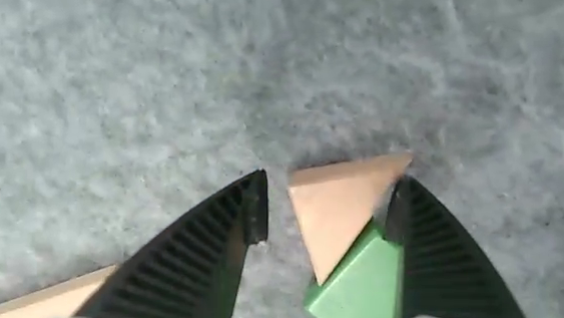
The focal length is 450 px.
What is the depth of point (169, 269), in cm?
9.1
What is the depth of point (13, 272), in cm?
16.2
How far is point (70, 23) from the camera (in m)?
0.14
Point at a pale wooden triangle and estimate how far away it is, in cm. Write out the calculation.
Pixel: (344, 193)
Edges: (300, 169), (368, 220)
Span in pixels = √((368 - 300)² + (220 - 169)²) = 85 px
Physical span ≈ 2.4 cm
Depth = focal length · physical span / span in pixels = 450 · 2.4 / 85 = 12.7 cm
